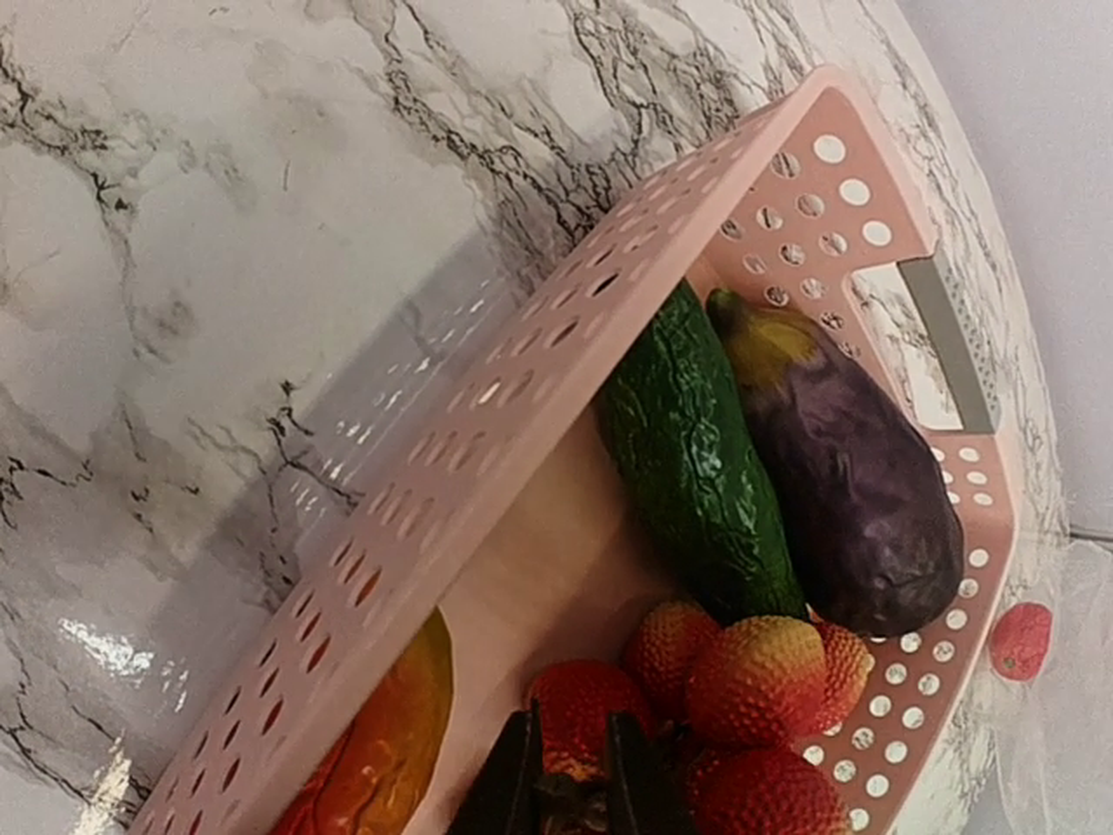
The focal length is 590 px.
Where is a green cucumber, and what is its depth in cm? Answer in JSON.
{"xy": [673, 434], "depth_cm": 14.8}
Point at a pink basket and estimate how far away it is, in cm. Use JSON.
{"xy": [802, 199], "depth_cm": 15.6}
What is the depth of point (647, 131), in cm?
19.1
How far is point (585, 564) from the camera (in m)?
0.178
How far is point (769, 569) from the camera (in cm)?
16.6
